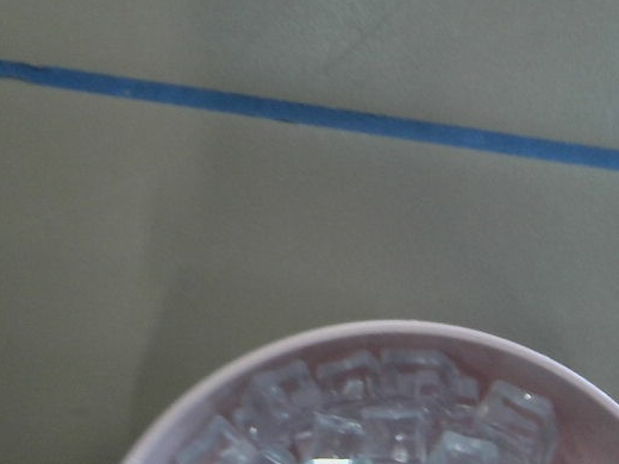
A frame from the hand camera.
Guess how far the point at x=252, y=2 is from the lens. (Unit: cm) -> 27.1 centimetres.
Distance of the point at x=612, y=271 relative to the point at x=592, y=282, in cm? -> 1.1 centimetres.
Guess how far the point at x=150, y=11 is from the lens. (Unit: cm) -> 26.9 centimetres.
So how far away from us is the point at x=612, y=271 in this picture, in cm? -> 27.0 centimetres.
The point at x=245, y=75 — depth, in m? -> 0.269 metres.
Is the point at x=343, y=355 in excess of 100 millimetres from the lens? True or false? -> True.
